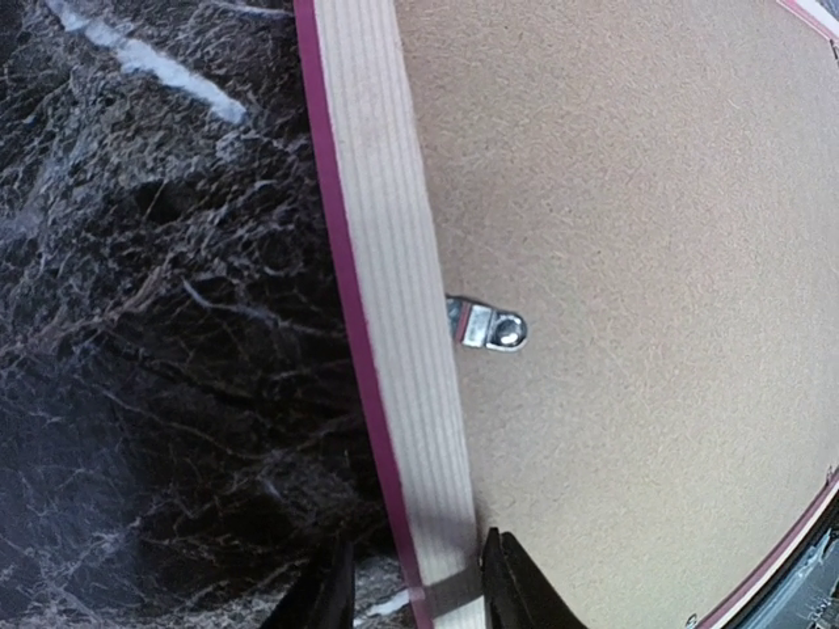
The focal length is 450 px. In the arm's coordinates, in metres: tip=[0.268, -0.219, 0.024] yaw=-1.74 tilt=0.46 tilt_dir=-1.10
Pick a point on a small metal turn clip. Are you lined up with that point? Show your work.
Small metal turn clip: pixel (479, 324)
Where the gripper would land: (419, 555)
Error right in the image ≈ 0.014 m
Error up in the image ≈ 0.052 m
Image right, in the arm's axes = (cos(yaw), sin(yaw)) = (cos(-1.74), sin(-1.74)) = (-0.168, -0.986)
Image up, in the arm's axes = (-sin(yaw), cos(yaw)) = (0.986, -0.168)
Move = error right · image right + error up · image up = 0.014 · (-0.168, -0.986) + 0.052 · (0.986, -0.168) = (0.049, -0.023) m
New position = tip + move = (0.268, -0.219) + (0.049, -0.023) = (0.317, -0.242) m
Distance to move = √(0.049² + (-0.023)²) = 0.054 m
Lined up (within 0.02 m)? 0.054 ≥ 0.02, so no
